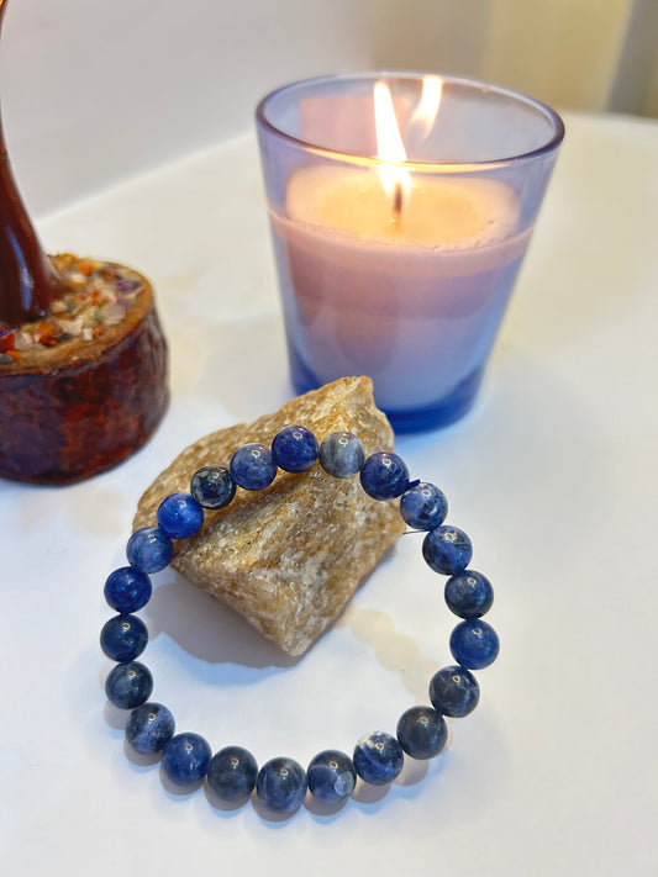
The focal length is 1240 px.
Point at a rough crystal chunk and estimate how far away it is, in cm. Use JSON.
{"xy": [287, 521], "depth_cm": 24.0}
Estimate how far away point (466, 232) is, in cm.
27.2
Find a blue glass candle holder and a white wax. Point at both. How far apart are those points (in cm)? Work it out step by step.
Blue glass candle holder: pixel (400, 230), depth ≈ 27.2 cm
White wax: pixel (396, 276), depth ≈ 27.0 cm
Offset in the image plane ≈ 1.1 cm
Depth offset = 27.2 − 27.0 = 0.2 cm
Distance = √(offset in the image plane² + depth offset²) = √(1.1² + 0.2²) = 1.1 cm
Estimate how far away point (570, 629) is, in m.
0.248
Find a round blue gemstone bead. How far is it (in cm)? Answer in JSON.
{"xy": [447, 550], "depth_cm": 23.4}
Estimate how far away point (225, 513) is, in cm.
24.5
